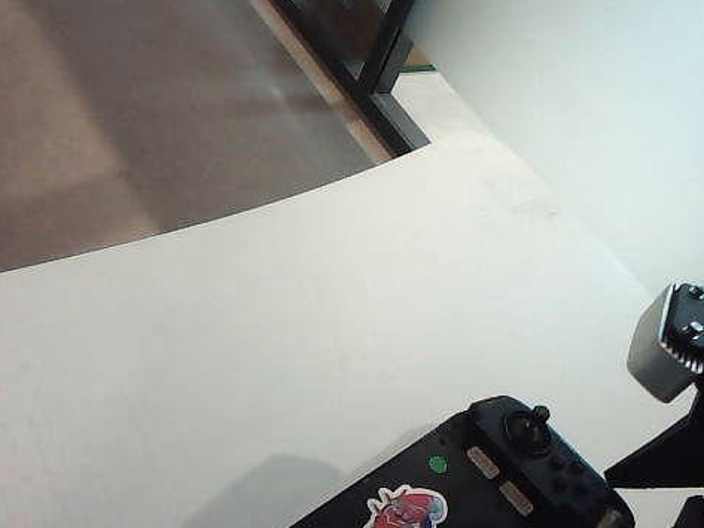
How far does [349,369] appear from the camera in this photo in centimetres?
41.9

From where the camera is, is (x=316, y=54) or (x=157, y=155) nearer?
(x=157, y=155)

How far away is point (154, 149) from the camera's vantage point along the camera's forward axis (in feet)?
5.034

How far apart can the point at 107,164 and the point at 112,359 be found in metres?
1.184

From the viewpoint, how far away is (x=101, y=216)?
136.7cm

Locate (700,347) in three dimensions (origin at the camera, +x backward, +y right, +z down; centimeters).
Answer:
(-28.7, 15.1, 3.6)

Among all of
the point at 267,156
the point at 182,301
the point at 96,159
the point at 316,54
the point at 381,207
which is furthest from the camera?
the point at 316,54

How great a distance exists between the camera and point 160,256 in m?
0.422

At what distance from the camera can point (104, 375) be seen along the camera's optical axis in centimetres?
36.0

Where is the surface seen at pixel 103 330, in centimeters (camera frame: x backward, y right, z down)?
(-37.6, -13.6, 3.7)

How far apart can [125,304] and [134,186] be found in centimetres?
111.8

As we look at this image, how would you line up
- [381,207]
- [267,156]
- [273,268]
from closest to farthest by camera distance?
[273,268] → [381,207] → [267,156]

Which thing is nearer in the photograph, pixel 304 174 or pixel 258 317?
pixel 258 317

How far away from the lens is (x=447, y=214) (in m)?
0.551

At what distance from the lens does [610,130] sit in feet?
4.243

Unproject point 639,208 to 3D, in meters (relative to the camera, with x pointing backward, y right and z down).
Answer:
(-1.281, 0.548, -0.105)

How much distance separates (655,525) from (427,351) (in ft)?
0.608

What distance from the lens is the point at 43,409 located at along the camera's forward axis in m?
0.338

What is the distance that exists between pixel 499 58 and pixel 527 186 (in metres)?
0.959

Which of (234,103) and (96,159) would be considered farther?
(234,103)

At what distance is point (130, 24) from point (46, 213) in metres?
0.684

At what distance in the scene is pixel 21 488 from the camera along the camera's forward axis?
12.25 inches

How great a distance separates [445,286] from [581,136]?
0.975m
